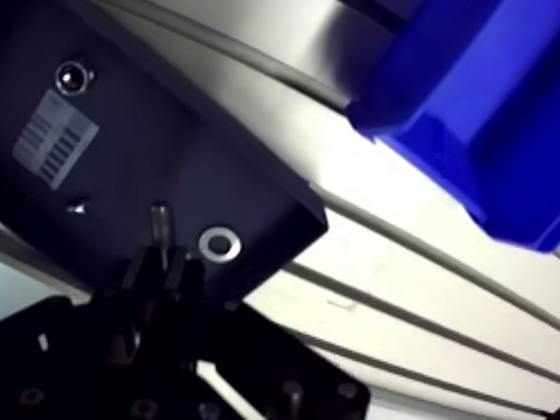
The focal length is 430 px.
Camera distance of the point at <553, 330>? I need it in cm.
approximately 30.4 cm
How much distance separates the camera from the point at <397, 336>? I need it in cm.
approximately 29.5 cm
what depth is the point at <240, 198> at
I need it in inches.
approximately 9.0 in
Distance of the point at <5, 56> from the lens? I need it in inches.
approximately 7.1 in
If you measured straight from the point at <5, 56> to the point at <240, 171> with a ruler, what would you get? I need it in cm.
approximately 14.4 cm
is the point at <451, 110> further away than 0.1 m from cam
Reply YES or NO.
YES
